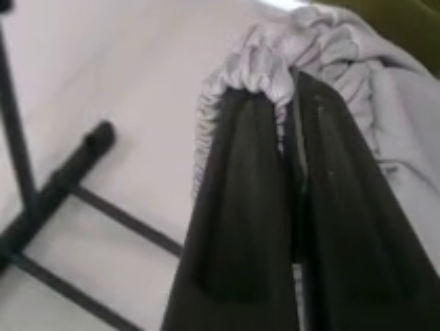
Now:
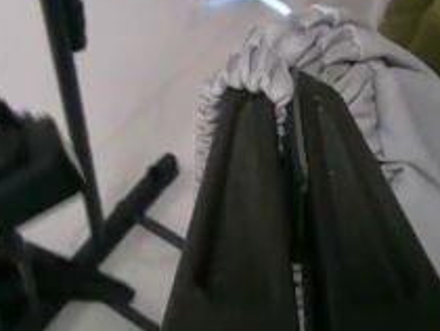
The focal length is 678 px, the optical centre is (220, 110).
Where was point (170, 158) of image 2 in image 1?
[107, 126]
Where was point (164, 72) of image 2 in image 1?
[100, 35]
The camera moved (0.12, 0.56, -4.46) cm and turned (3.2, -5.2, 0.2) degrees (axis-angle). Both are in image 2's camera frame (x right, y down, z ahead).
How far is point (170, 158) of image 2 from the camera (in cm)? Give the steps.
Match in image 1: (107, 126)
Lens distortion: small
Without the rotation = (107, 126) rotated by (-3.2, 5.2, -0.2) degrees = (169, 164)
Parallax in y = 164 - 158 = 6 px, too small to triangulate
Estimated depth ≈ 119.3 cm
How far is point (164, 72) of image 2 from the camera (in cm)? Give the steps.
Match in image 1: (100, 35)
Lens distortion: small
Without the rotation = (100, 35) rotated by (-3.2, 5.2, -0.2) degrees = (163, 74)
Parallax in y = 74 - 72 = 2 px, too small to triangulate
Estimated depth ≈ 137.0 cm
